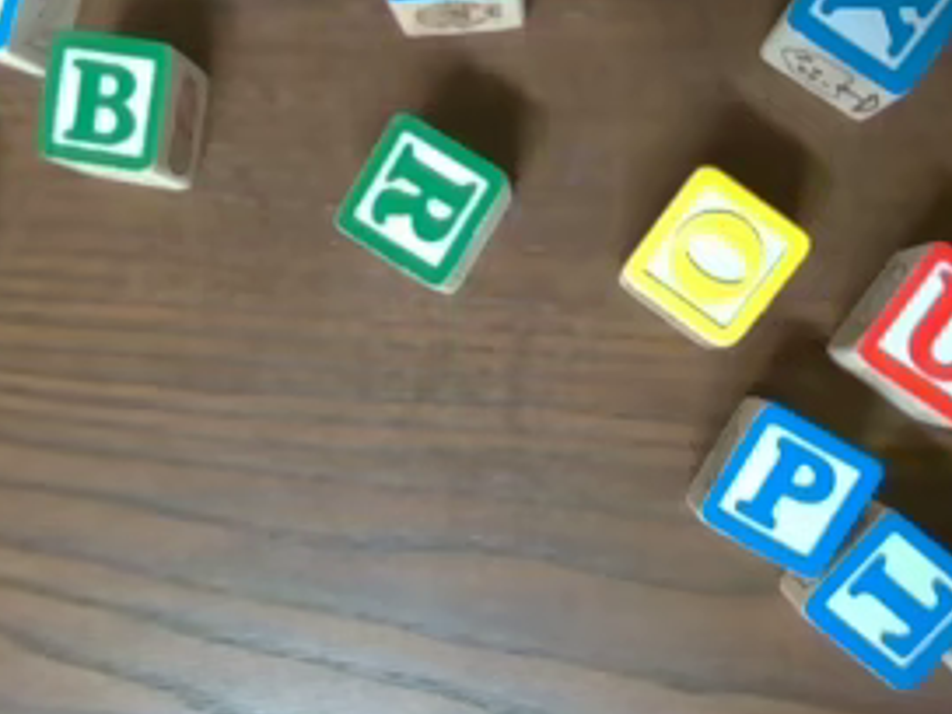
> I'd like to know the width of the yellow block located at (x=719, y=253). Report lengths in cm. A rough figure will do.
Around 3 cm across.
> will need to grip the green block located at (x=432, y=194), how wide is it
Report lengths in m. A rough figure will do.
0.03 m, roughly.
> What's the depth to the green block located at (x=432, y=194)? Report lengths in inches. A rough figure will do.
Roughly 10 in from the viewpoint.
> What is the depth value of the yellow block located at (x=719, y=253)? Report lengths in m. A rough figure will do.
About 0.25 m from the camera.
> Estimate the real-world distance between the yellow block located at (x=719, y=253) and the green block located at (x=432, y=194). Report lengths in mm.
~64 mm
